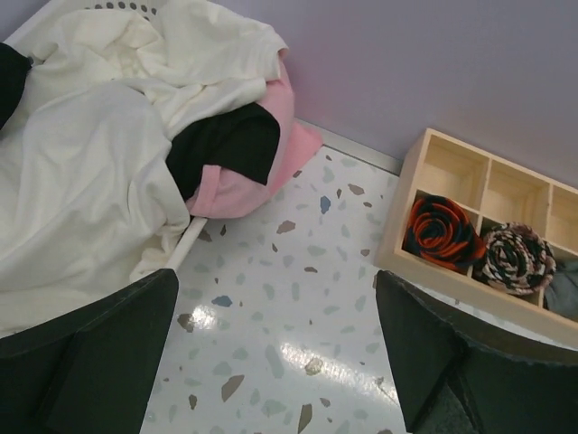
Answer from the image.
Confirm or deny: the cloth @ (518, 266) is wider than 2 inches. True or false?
true
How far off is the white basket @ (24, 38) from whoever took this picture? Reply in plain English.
I'd say 12.8 inches.
